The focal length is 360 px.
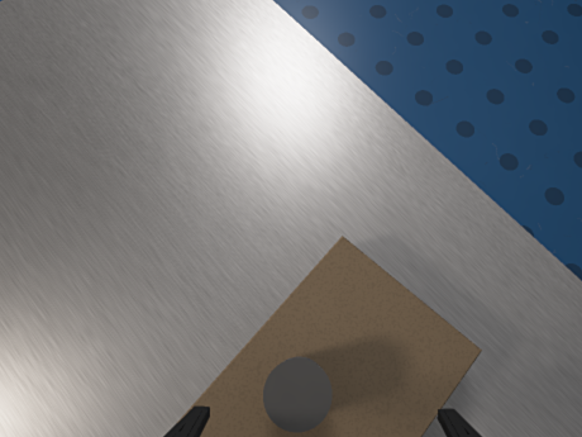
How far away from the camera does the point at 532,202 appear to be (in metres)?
0.228

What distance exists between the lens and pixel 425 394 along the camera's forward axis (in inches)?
6.59

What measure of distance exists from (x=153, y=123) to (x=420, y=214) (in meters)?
0.187

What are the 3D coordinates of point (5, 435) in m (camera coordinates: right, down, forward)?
(-0.150, 0.115, 0.195)

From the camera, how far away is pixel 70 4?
295 mm

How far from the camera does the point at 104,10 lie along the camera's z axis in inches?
11.50

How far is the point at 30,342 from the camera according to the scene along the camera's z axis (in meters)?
0.211

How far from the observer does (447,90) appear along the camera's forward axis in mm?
259

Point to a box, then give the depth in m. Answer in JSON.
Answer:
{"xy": [362, 430], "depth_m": 0.163}

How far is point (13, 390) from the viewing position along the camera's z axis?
0.203 m

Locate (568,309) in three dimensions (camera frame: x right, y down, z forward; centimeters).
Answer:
(16.7, 5.5, 20.4)

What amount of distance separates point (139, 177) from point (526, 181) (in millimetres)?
253

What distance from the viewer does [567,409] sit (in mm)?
185

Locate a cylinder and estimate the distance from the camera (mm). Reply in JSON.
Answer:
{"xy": [297, 394], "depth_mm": 143}

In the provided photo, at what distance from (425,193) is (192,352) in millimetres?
172
